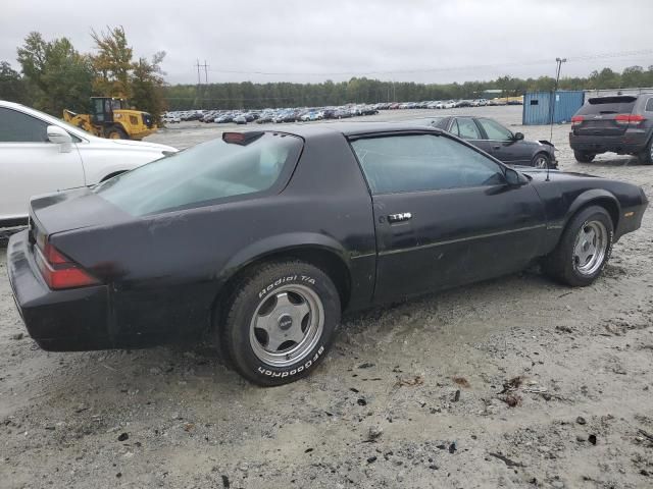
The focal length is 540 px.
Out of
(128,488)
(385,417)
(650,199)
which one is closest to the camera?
(128,488)

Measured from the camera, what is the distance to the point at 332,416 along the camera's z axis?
277 cm

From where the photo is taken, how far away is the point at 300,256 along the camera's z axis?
3043 millimetres

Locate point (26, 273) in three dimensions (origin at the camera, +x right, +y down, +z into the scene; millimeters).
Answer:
(-1614, 156, 2926)

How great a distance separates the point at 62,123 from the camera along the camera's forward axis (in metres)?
6.21

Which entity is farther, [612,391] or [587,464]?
[612,391]

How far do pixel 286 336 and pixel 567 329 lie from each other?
1.98 metres

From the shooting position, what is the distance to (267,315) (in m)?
2.97

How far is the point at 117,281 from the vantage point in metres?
2.58

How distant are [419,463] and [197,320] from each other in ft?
4.20

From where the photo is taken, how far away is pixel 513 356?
3.35 m

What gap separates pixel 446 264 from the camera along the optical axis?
11.8ft

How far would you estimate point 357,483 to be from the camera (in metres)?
2.28

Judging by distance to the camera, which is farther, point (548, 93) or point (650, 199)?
point (548, 93)

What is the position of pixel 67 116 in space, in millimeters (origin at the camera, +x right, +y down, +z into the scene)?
(-15139, -7495, 31891)

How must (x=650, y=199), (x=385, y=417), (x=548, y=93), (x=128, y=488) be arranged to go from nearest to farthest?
(x=128, y=488)
(x=385, y=417)
(x=650, y=199)
(x=548, y=93)

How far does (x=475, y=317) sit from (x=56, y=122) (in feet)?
16.5

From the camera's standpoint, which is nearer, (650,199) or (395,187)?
(395,187)

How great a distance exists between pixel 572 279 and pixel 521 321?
0.85 meters

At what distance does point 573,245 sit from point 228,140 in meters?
2.78

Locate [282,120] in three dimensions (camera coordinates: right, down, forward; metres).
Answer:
(-5.55, -15.51, 68.19)

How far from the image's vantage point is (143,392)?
301cm

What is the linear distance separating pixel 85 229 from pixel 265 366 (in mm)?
1166
